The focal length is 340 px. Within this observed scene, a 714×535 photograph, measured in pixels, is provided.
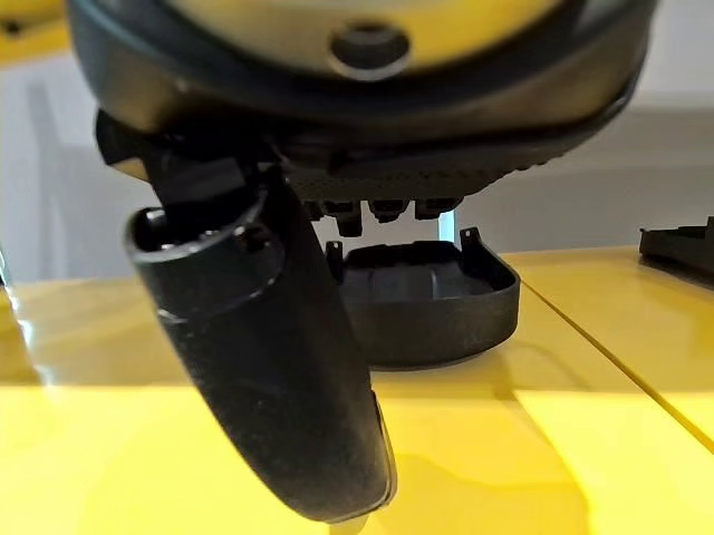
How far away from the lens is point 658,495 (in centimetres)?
10.5

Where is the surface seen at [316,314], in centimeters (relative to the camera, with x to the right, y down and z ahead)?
(-0.7, 0.7, 6.1)

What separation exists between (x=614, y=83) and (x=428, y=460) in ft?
0.387

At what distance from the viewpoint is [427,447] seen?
0.408 ft

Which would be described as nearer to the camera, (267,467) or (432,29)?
(432,29)

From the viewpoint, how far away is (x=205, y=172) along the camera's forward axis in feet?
0.174

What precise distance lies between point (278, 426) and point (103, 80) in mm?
61

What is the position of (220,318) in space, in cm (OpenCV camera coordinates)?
(-2.1, 0.6, 5.2)

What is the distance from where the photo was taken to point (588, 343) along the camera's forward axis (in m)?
0.187

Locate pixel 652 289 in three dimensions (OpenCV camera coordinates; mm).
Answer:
(231, 8, 263)

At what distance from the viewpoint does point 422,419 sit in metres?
0.138

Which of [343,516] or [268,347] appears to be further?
[343,516]

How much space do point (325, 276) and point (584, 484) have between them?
0.117m

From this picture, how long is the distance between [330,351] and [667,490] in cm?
12.5

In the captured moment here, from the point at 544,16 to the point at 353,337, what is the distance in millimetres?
58

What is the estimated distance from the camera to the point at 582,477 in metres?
0.114

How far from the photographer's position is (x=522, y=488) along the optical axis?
4.38 inches

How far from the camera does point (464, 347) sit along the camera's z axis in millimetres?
168

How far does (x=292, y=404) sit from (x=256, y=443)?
11 millimetres

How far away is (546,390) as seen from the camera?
0.490 ft
